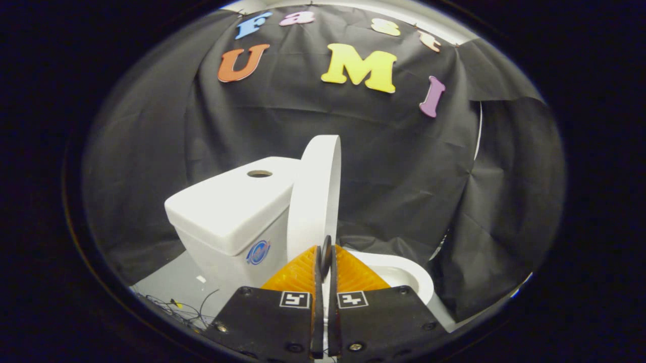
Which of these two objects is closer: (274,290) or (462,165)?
(274,290)

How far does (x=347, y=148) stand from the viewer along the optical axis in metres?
0.88

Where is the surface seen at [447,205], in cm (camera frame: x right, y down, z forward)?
(84.0, 17.3, 89.5)

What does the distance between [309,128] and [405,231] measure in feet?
3.42

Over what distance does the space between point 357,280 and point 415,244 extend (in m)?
1.27

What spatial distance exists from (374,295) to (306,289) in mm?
41

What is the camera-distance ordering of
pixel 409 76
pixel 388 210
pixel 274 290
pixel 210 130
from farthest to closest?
pixel 388 210 → pixel 210 130 → pixel 409 76 → pixel 274 290

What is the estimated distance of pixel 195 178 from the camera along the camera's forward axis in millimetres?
869

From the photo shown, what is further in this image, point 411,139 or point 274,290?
point 411,139

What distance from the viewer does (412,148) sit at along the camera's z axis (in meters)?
0.85

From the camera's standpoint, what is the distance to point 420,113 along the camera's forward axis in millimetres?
747

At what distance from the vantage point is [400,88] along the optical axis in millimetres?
681

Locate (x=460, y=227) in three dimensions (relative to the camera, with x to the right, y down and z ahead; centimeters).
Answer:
(89.6, 34.0, 78.0)

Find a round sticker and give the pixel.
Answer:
(258, 252)

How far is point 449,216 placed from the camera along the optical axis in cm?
90.1

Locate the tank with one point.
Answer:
(227, 212)

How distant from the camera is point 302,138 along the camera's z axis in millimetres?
845

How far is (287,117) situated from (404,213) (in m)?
1.02

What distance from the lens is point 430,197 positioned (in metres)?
0.94
